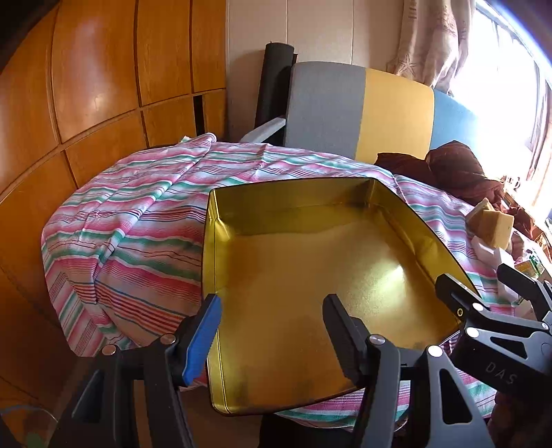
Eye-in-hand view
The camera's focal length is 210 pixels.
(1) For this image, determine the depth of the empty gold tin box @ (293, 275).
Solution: 238mm
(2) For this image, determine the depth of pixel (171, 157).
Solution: 529mm
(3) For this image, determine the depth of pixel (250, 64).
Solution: 1015mm
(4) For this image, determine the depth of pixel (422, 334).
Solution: 170mm
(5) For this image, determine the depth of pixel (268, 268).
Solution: 246mm
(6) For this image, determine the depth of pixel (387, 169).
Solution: 620mm
